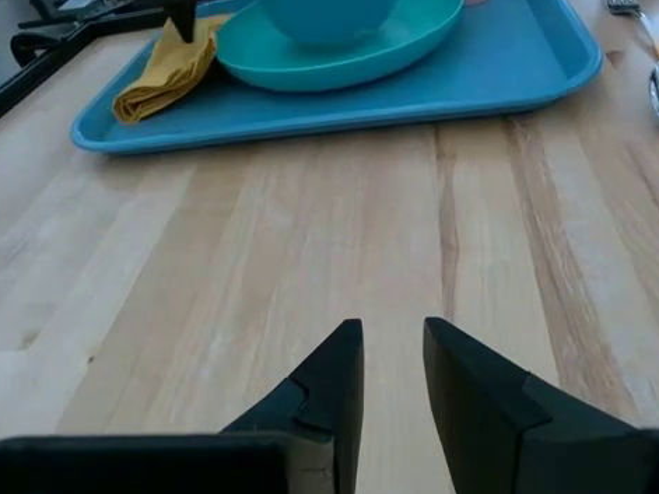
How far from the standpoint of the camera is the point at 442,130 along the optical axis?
0.34m

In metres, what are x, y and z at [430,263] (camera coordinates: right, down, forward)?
(0.056, 0.009, 0.249)

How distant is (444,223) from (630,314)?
0.11m

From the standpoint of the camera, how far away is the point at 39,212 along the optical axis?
0.37 m

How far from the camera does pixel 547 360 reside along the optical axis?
196 mm

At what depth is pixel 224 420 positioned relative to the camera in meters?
0.21

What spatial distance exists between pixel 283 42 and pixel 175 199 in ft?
0.78

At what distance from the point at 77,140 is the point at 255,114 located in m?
0.15

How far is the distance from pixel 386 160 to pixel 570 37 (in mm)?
194

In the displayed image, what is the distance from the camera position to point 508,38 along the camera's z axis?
0.41m

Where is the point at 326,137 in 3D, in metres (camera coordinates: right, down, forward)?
(-0.002, -0.086, 0.361)

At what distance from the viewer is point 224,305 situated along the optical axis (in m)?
0.26

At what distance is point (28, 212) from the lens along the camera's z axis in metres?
0.38

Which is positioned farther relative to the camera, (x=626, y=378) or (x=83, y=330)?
(x=83, y=330)

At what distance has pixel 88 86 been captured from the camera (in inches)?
21.71

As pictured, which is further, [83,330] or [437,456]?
[83,330]

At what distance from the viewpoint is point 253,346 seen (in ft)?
0.77

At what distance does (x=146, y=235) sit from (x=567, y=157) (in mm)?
288

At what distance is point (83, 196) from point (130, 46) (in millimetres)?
344

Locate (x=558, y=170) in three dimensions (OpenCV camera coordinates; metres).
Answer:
(0.145, -0.049, 0.281)

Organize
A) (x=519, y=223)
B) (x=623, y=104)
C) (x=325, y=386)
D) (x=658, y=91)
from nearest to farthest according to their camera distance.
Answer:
1. (x=325, y=386)
2. (x=519, y=223)
3. (x=658, y=91)
4. (x=623, y=104)

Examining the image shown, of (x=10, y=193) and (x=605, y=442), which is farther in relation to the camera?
(x=10, y=193)

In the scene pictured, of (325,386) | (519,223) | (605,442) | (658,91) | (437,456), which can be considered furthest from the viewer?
(658,91)
